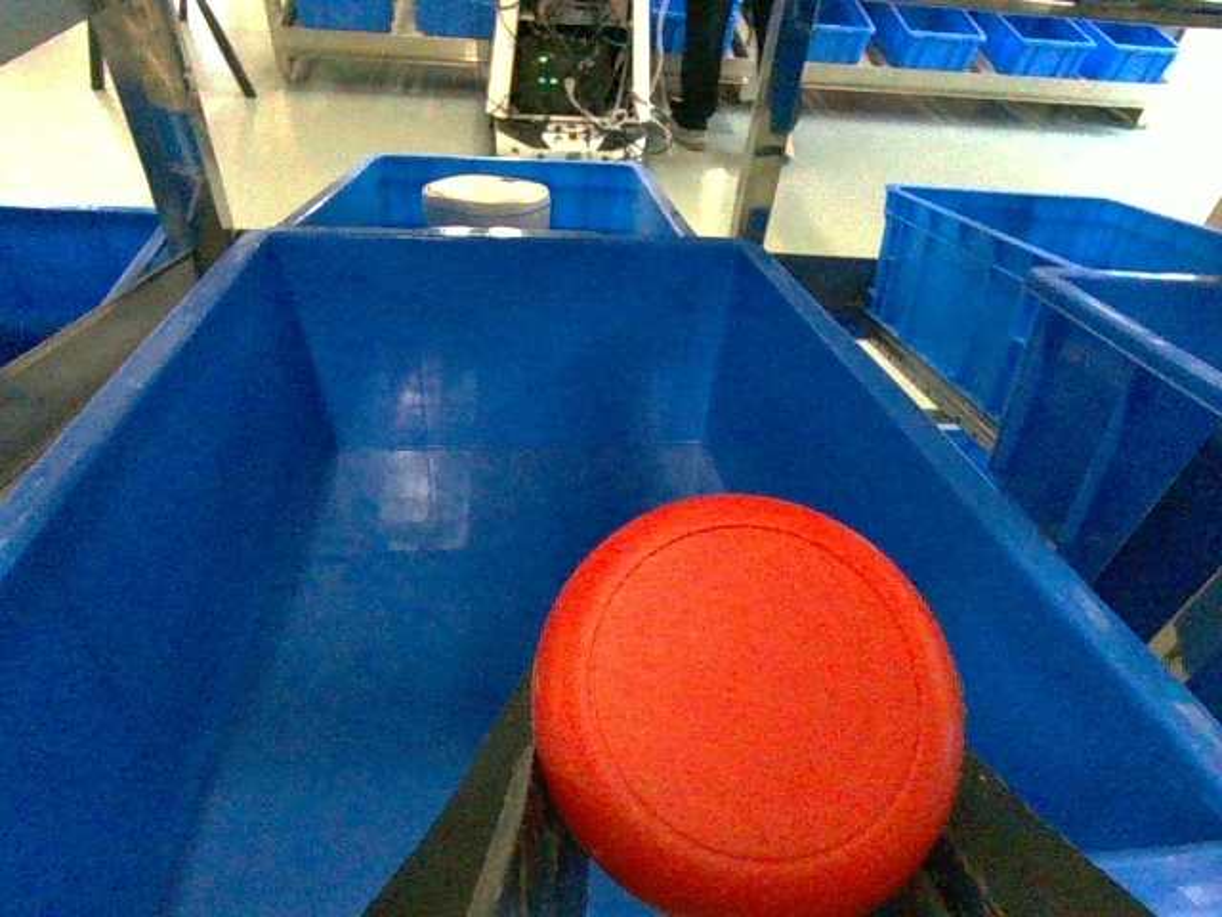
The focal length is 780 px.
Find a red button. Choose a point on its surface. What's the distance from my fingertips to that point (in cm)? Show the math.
Where the fingertips would meet: at (695, 650), depth ≈ 10.0 cm
Red button: at (749, 698), depth ≈ 6.5 cm
Ahead = object depth - fingertip depth = 6.5 - 10.0 = -3.5 cm
Right of the fingertips ≈ 0.1 cm
Down from the fingertips ≈ -0.4 cm
Total distance = sqrt(ahead^2 + right^2 + down^2) = sqrt((-3.5)^2 + 0.1^2 + (-0.4)^2) = 3.5 cm
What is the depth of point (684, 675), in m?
0.066
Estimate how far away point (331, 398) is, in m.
0.581
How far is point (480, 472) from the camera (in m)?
0.589
